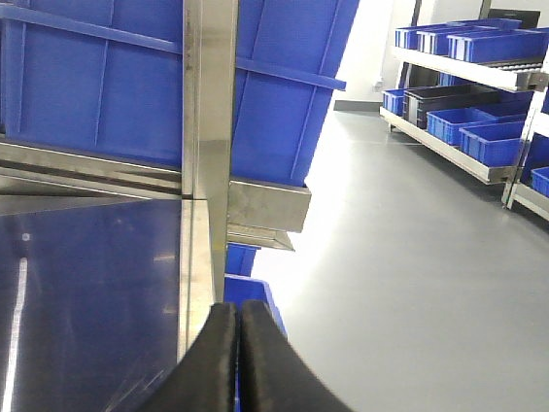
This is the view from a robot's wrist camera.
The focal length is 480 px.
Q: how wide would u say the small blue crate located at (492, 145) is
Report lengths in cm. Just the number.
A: 34.7
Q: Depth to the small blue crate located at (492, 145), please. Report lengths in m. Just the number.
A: 2.882
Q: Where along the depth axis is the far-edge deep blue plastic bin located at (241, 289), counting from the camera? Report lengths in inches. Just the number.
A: 48.7
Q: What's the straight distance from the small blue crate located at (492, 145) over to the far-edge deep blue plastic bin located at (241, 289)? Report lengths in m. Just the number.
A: 2.302
